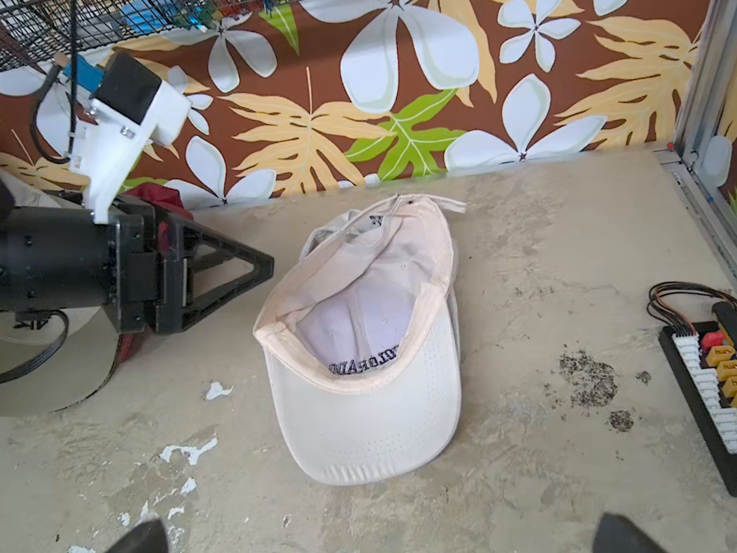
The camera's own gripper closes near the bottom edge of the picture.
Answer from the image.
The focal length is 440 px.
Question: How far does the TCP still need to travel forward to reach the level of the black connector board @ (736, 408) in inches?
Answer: The forward distance from the fingertips along the gripper's axis to the black connector board @ (736, 408) is 8.3 in.

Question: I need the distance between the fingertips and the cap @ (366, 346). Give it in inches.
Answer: The cap @ (366, 346) lies roughly 14.9 in from the fingertips.

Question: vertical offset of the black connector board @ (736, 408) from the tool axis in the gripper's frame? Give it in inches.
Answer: For the arm to point straight at the black connector board @ (736, 408), its up/down shift in gripper coordinates is 5.5 in down.

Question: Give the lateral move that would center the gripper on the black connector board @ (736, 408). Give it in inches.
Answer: The left-right offset of the black connector board @ (736, 408) with respect to the end effector is 11.0 in to the right.

